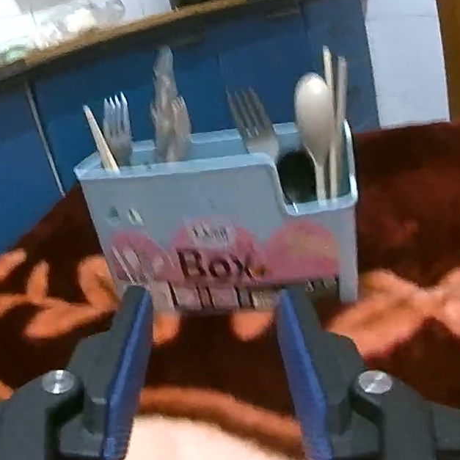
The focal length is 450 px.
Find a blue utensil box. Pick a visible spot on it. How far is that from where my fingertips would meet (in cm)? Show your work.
Where the fingertips would meet: at (216, 307), depth ≈ 12.9 cm
Blue utensil box: at (209, 232), depth ≈ 29.3 cm
Forward = object depth − fingertip depth = 29.3 − 12.9 = 16.4 cm
Right of the fingertips ≈ -0.3 cm
Down from the fingertips ≈ -0.5 cm
Straight-line distance = √(forward² + right² + down²) = √(16.4² + (-0.3)² + (-0.5)²) = 16.4 cm
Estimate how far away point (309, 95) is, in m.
0.306
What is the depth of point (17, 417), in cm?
6.6
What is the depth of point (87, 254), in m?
0.441
